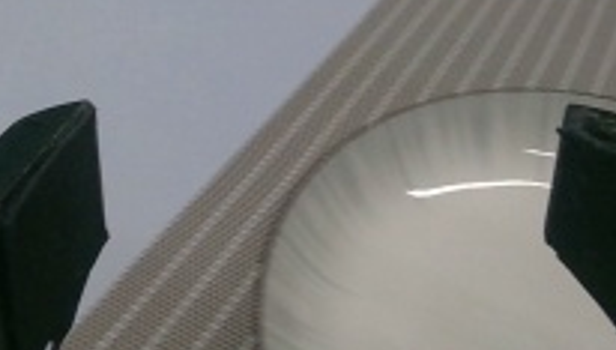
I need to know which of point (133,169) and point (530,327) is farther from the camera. Point (133,169).
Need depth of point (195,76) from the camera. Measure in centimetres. 29.3 centimeters.
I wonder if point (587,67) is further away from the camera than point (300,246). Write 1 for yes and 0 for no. 1
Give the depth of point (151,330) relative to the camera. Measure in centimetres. 20.2 centimeters.
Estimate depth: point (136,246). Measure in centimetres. 22.5 centimeters.
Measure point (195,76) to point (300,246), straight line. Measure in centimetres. 12.2 centimeters.
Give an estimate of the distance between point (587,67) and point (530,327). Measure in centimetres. 14.6 centimeters.
